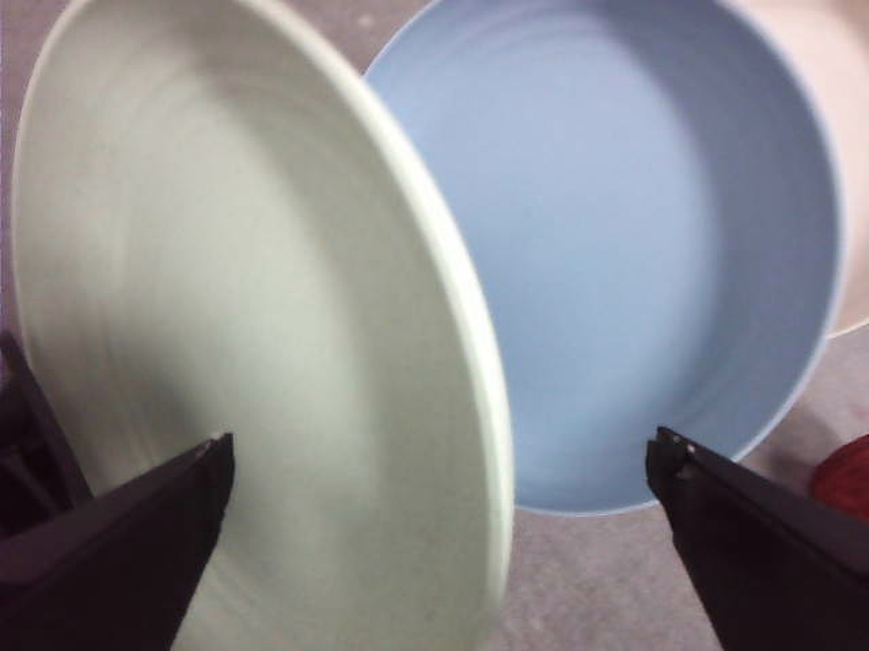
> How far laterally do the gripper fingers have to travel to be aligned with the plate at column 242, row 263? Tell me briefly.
Just about 57 mm left.
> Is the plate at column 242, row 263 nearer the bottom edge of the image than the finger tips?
No.
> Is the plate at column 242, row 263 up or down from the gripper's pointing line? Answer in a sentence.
Shift up.
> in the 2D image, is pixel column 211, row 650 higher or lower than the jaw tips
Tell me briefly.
Pixel column 211, row 650 is lower in the 2D image.
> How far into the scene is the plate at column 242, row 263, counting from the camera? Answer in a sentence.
The plate at column 242, row 263 sits about 173 mm away.
